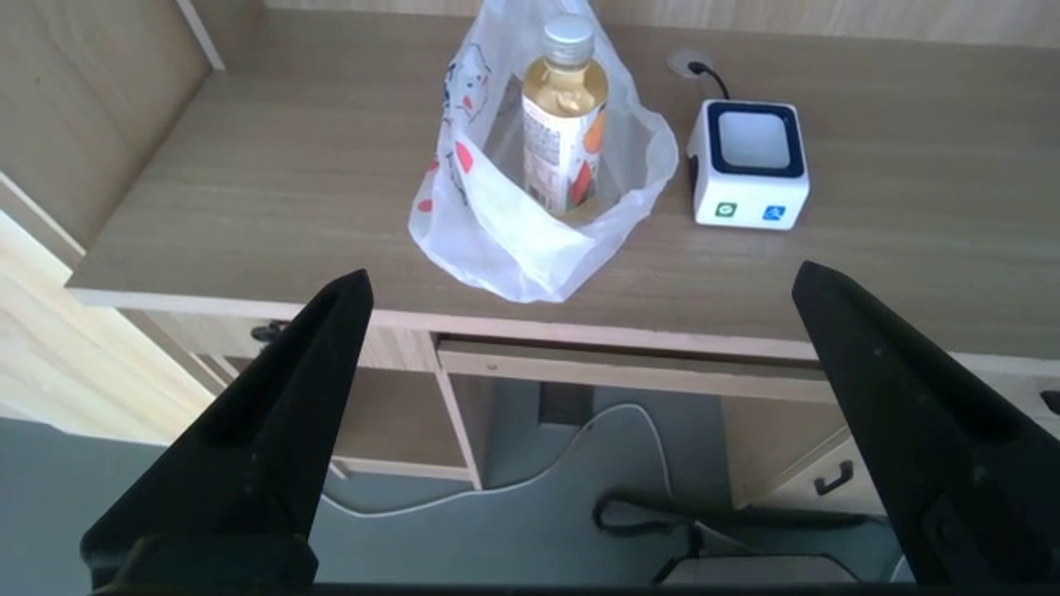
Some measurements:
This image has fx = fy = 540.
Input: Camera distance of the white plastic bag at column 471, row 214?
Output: 47.2 cm.
